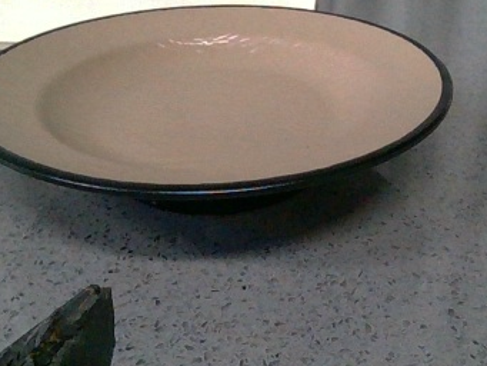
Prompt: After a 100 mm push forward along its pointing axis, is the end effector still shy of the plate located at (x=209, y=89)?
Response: Yes

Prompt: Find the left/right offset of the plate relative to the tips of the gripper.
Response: It comes to 52 mm to the left.

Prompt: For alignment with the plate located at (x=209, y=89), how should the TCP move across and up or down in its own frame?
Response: Move 52 mm to the left and 50 mm down.

